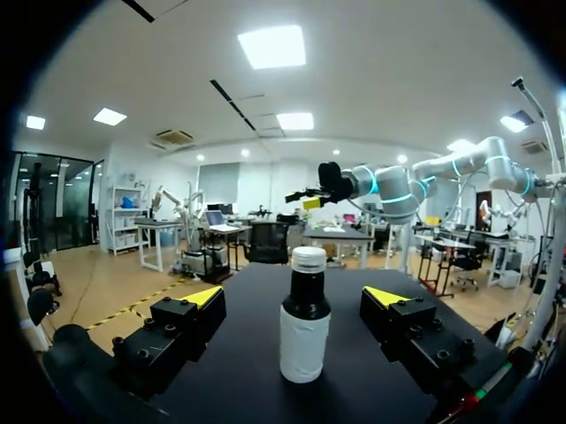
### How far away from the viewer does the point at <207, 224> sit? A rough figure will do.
The point at <207, 224> sits about 216cm away.

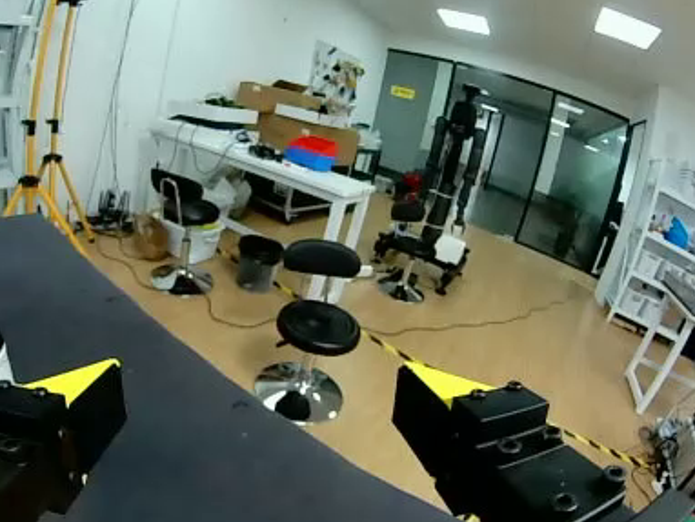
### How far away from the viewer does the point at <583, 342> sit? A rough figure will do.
The point at <583, 342> sits about 255cm away.

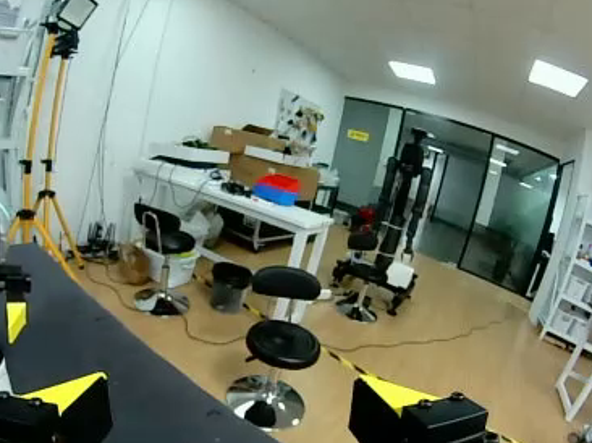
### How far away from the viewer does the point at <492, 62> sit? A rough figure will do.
The point at <492, 62> sits about 265cm away.

